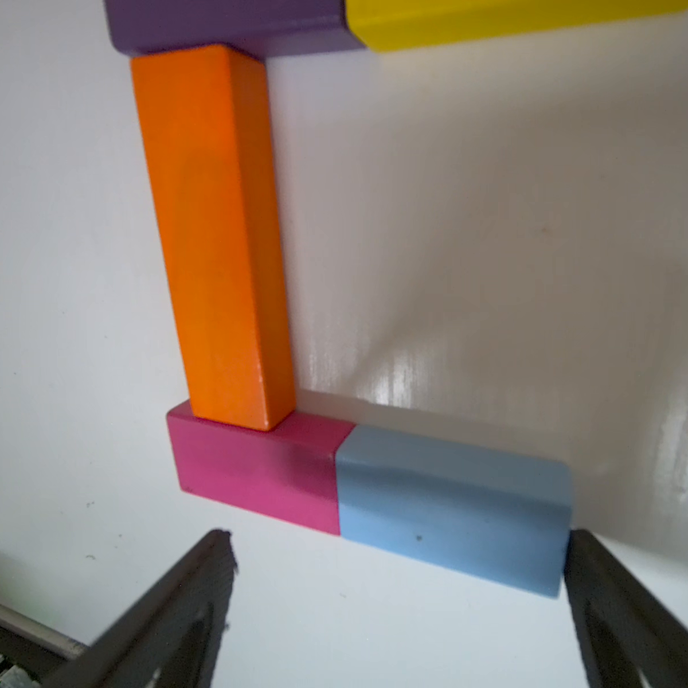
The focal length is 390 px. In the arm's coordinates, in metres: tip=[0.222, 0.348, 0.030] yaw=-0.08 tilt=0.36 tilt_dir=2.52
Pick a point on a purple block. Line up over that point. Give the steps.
Purple block: pixel (225, 23)
Spot straight below the gripper: (404, 532)
Offset right in the picture ≈ -0.041 m
Offset up in the picture ≈ 0.112 m
Picture right, in the arm's axes = (cos(yaw), sin(yaw)) = (cos(-0.08), sin(-0.08)) = (0.997, -0.080)
Picture up, in the arm's axes = (-sin(yaw), cos(yaw)) = (0.080, 0.997)
Move = offset right × picture right + offset up × picture up = -0.041 × (0.997, -0.080) + 0.112 × (0.080, 0.997) = (-0.032, 0.115) m
Goal = tip + move = (0.222, 0.348) + (-0.032, 0.115) = (0.190, 0.463) m
Distance to move = √((-0.032)² + 0.115²) = 0.119 m
Lined up already (within 0.02 m)? 0.119 ≥ 0.02, so no
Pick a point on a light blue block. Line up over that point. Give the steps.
Light blue block: pixel (452, 507)
Spot straight below the gripper: (404, 532)
Offset right in the picture ≈ 0.012 m
Offset up in the picture ≈ 0.010 m
Picture right, in the arm's axes = (cos(yaw), sin(yaw)) = (cos(-0.08), sin(-0.08)) = (0.997, -0.080)
Picture up, in the arm's axes = (-sin(yaw), cos(yaw)) = (0.080, 0.997)
Move = offset right × picture right + offset up × picture up = 0.012 × (0.997, -0.080) + 0.010 × (0.080, 0.997) = (0.013, 0.009) m
Goal = tip + move = (0.222, 0.348) + (0.013, 0.009) = (0.235, 0.357) m
Distance to move = √(0.013² + 0.009²) = 0.016 m
Lined up already (within 0.02 m)? 0.016 < 0.02, so yes
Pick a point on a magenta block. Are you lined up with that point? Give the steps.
Magenta block: pixel (254, 465)
Spot straight below the gripper: (404, 532)
Offset right in the picture ≈ -0.048 m
Offset up in the picture ≈ 0.008 m
Picture right, in the arm's axes = (cos(yaw), sin(yaw)) = (cos(-0.08), sin(-0.08)) = (0.997, -0.080)
Picture up, in the arm's axes = (-sin(yaw), cos(yaw)) = (0.080, 0.997)
Move = offset right × picture right + offset up × picture up = -0.048 × (0.997, -0.080) + 0.008 × (0.080, 0.997) = (-0.047, 0.012) m
Goal = tip + move = (0.222, 0.348) + (-0.047, 0.012) = (0.175, 0.360) m
Distance to move = √((-0.047)² + 0.012²) = 0.049 m
Lined up (within 0.02 m)? 0.049 ≥ 0.02, so no
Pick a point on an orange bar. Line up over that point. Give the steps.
Orange bar: pixel (212, 238)
Spot straight below the gripper: (404, 532)
Offset right in the picture ≈ -0.053 m
Offset up in the picture ≈ 0.071 m
Picture right, in the arm's axes = (cos(yaw), sin(yaw)) = (cos(-0.08), sin(-0.08)) = (0.997, -0.080)
Picture up, in the arm's axes = (-sin(yaw), cos(yaw)) = (0.080, 0.997)
Move = offset right × picture right + offset up × picture up = -0.053 × (0.997, -0.080) + 0.071 × (0.080, 0.997) = (-0.047, 0.075) m
Goal = tip + move = (0.222, 0.348) + (-0.047, 0.075) = (0.175, 0.423) m
Distance to move = √((-0.047)² + 0.075²) = 0.089 m
Lined up already (within 0.02 m)? 0.089 ≥ 0.02, so no
